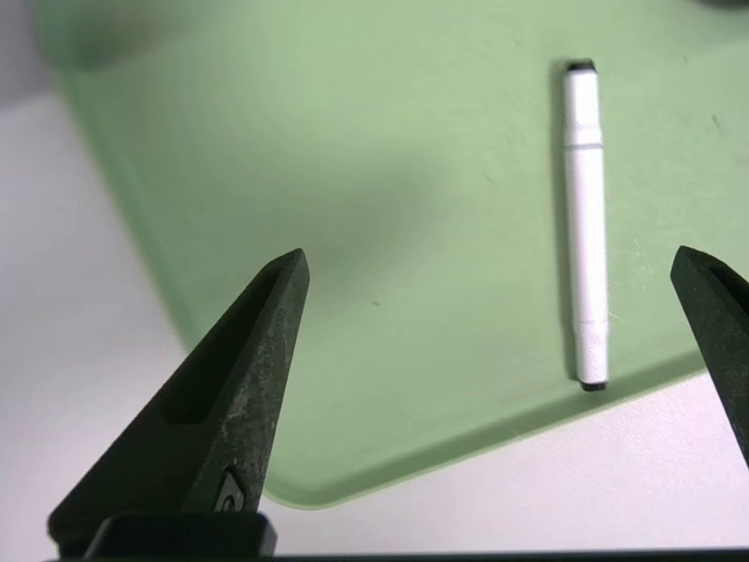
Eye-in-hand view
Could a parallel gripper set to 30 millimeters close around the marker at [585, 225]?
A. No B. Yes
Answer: B.
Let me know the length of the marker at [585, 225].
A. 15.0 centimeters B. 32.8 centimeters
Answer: A.
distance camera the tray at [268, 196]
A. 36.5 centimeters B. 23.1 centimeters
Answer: B.
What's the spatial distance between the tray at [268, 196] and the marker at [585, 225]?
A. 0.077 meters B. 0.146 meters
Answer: B.
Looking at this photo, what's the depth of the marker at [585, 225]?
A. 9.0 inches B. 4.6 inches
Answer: A.
